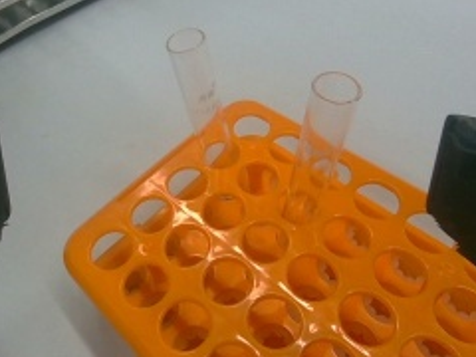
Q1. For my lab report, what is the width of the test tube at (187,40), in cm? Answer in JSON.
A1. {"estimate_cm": 1.3}

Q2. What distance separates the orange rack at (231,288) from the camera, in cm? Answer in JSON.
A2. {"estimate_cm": 16.6}

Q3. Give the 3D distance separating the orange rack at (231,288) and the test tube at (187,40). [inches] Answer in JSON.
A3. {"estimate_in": 3.8}

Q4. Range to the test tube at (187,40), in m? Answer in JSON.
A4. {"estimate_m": 0.159}

